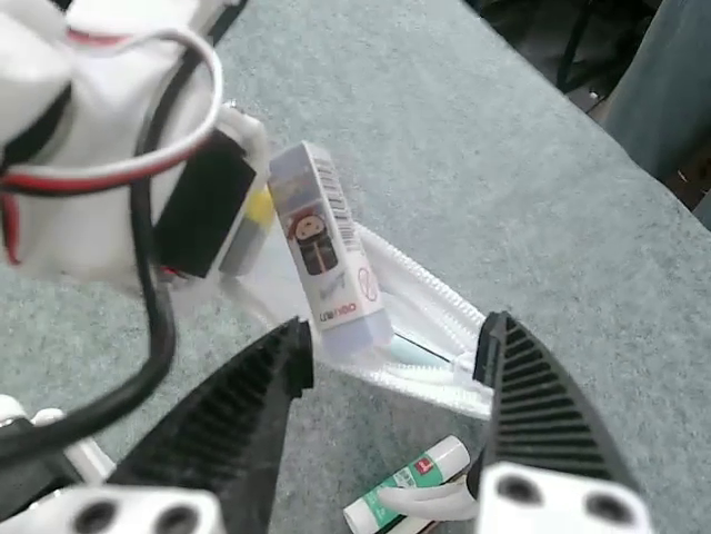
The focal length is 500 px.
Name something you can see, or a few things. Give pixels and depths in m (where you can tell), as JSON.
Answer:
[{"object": "small barcoded box", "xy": [326, 255]}, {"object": "pouch", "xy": [433, 306]}, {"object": "glue stick", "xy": [406, 482], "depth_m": 0.300}]

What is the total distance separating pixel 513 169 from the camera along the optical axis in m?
0.46

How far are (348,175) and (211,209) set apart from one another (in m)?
0.31

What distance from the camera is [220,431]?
3.70 inches

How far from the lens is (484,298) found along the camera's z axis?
381mm

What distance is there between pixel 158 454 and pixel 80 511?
0.053 ft

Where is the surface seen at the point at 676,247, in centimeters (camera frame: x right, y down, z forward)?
(27.8, -1.1, 43.0)

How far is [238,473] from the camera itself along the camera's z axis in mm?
85

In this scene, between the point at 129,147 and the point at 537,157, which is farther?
the point at 537,157

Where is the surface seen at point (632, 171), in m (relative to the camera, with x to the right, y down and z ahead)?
(0.265, -0.083, 0.473)

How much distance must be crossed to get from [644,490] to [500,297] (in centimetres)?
15.1

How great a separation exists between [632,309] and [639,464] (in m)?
0.12

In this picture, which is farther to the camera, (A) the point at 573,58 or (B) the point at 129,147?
(A) the point at 573,58

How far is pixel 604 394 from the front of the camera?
351 mm

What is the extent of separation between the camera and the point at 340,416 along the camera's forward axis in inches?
12.66

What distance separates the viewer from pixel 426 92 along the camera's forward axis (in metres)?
0.50

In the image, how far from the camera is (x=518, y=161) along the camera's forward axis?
0.46 m

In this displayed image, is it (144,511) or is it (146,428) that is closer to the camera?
(144,511)
